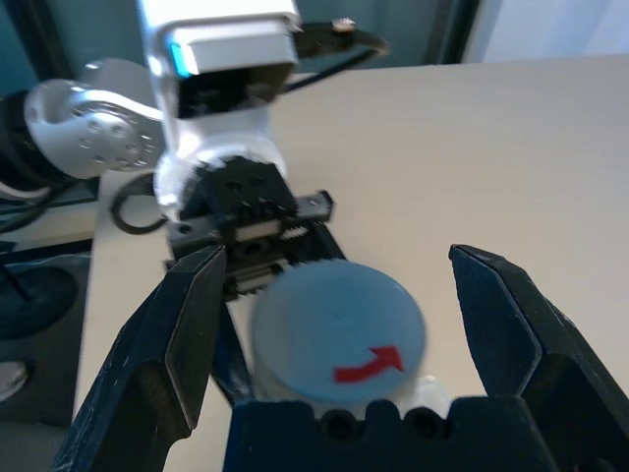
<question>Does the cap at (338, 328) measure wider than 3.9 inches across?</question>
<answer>no</answer>
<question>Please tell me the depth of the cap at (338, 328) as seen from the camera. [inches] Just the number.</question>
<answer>4.4</answer>
